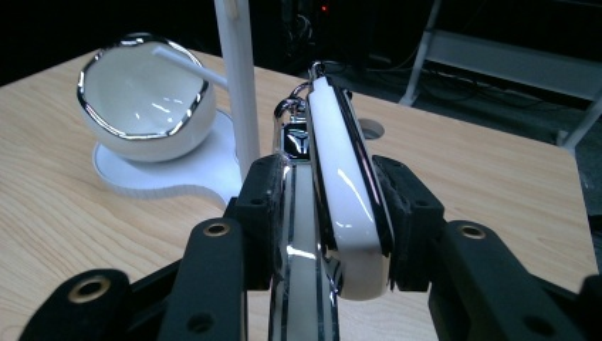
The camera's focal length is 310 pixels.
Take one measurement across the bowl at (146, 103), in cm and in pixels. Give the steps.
Physical size ≈ 12.7 cm
Edges: (116, 43), (178, 156)
Size in pixels = √((178 - 116)² + (156 - 43)²) = 129 px
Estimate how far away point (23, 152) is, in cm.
37.7
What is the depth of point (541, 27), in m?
1.340
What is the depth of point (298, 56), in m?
1.801
